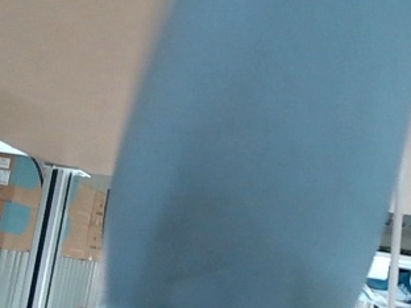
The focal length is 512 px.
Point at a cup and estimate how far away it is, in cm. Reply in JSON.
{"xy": [268, 155], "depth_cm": 12.1}
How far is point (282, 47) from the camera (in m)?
0.125
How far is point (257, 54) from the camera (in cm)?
12.4
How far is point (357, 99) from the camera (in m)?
0.128
